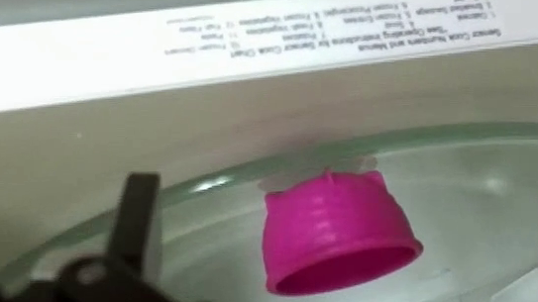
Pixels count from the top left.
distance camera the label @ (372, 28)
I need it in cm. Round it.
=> Somewhere near 25 cm.
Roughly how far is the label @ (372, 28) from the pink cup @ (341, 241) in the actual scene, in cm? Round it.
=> Best guess: 7 cm.
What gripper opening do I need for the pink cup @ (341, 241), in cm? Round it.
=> Close to 5 cm.
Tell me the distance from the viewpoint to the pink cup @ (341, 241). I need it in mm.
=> I'd estimate 250 mm.
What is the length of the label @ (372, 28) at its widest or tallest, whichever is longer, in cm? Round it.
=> 12 cm, roughly.
